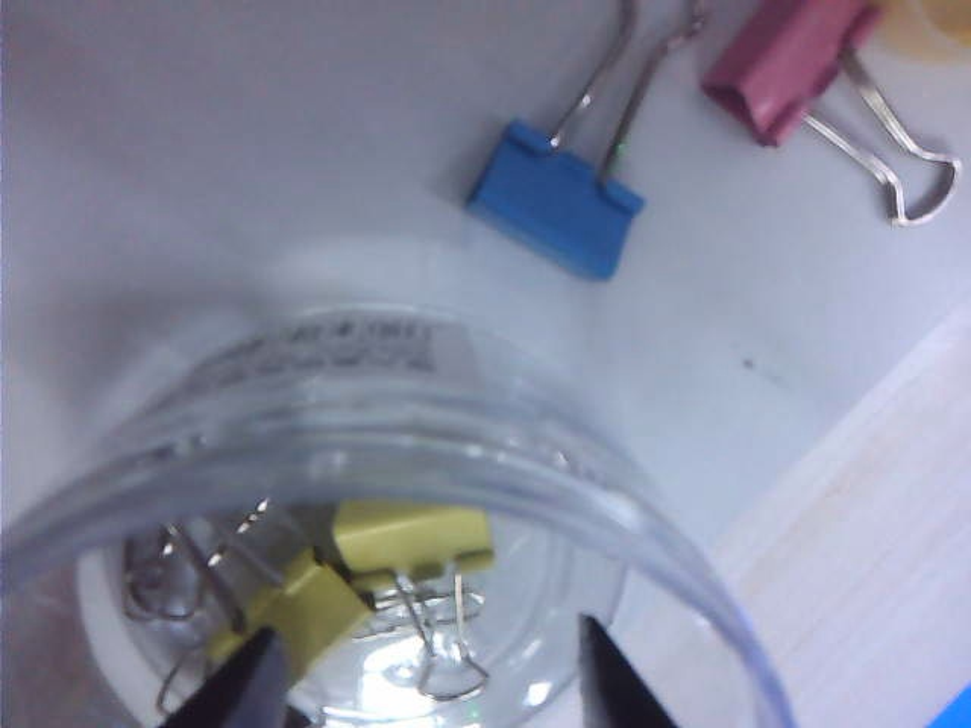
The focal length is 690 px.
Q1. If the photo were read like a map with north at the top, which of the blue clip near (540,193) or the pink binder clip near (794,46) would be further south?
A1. The blue clip.

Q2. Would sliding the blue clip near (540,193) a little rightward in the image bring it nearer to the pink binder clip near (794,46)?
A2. Yes.

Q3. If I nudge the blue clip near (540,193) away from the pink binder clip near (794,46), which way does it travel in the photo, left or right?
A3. Left.

